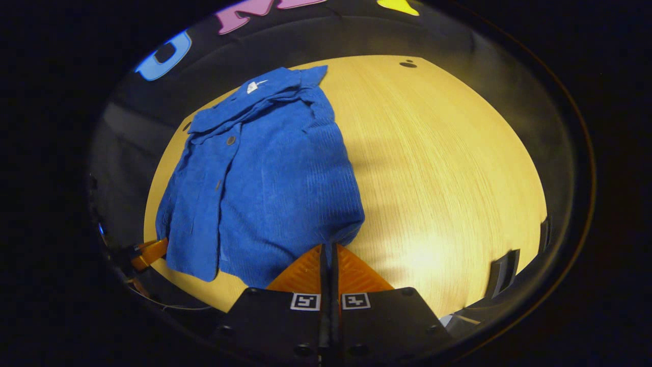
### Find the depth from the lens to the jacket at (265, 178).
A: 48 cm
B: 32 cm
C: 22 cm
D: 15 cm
C

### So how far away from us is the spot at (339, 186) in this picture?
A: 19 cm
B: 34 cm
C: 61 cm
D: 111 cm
A

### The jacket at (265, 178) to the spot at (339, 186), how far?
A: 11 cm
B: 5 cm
A

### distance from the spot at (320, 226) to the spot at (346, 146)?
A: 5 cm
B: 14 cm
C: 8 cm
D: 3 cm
B

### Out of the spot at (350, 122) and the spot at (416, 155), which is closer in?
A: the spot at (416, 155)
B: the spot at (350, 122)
A

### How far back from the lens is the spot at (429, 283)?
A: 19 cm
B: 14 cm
B

